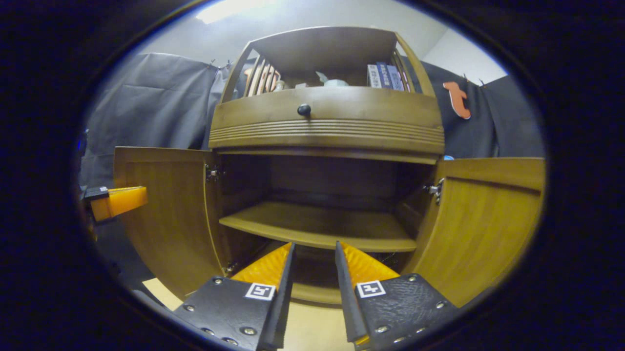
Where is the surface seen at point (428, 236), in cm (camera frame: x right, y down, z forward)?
(17.8, 10.0, 17.8)

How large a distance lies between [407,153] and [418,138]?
0.031 metres

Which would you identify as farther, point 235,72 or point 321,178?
point 321,178

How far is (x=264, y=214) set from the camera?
385 mm

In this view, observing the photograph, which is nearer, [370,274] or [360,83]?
[370,274]

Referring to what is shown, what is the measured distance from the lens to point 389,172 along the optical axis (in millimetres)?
457

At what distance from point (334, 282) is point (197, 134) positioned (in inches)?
34.47

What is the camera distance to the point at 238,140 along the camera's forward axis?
269 mm

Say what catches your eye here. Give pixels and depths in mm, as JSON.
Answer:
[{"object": "shoe cabinet", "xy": [324, 126], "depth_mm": 223}]

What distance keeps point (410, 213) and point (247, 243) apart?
1.561 feet

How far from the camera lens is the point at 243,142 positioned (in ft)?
0.871

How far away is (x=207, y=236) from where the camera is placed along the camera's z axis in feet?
0.984

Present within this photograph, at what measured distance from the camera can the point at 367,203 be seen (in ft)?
1.549

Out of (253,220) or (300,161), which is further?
(300,161)

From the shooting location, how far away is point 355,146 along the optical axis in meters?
0.215

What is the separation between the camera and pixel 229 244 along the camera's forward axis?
0.368 metres

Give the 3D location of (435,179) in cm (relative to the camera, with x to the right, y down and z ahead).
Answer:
(18.8, 0.0, 18.6)

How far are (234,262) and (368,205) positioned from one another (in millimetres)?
469
